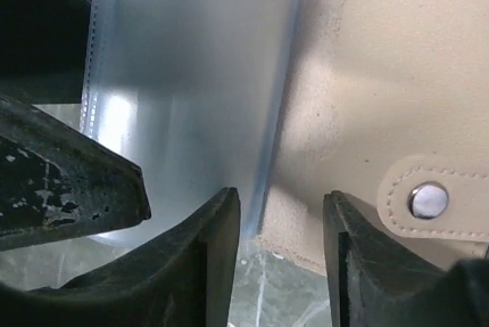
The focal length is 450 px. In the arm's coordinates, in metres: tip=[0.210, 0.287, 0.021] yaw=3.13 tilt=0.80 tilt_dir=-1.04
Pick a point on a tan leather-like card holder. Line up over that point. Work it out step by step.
Tan leather-like card holder: pixel (420, 71)
Spot straight below the gripper: (299, 189)
Offset right in the image ≈ 0.040 m
Offset up in the image ≈ 0.041 m
Image right, in the arm's axes = (cos(yaw), sin(yaw)) = (cos(3.13), sin(3.13)) = (-1.000, 0.012)
Image up, in the arm's axes = (-sin(yaw), cos(yaw)) = (-0.012, -1.000)
Move = offset right × image right + offset up × image up = 0.040 × (-1.000, 0.012) + 0.041 × (-0.012, -1.000) = (-0.040, -0.041) m
Target = tip + move = (0.210, 0.287) + (-0.040, -0.041) = (0.170, 0.246) m
Length of the move = √((-0.040)² + (-0.041)²) = 0.057 m
Lined up to begin with (within 0.02 m)? 0.057 ≥ 0.02, so no
